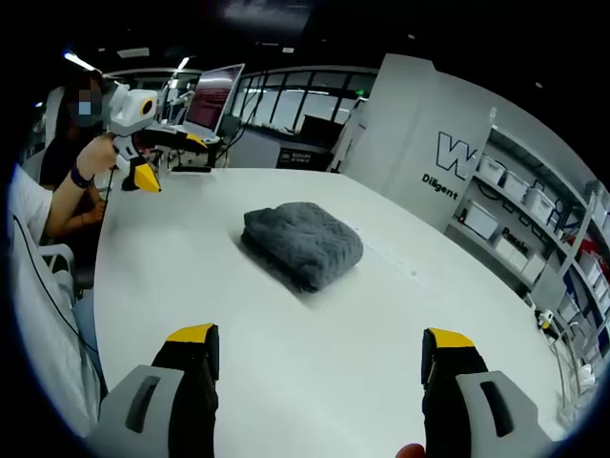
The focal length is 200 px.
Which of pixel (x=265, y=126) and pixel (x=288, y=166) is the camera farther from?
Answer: pixel (x=265, y=126)
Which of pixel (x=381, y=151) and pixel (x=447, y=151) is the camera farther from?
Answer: pixel (x=381, y=151)
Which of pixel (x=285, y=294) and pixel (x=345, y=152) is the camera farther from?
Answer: pixel (x=345, y=152)
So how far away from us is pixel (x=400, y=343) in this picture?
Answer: 0.27 m
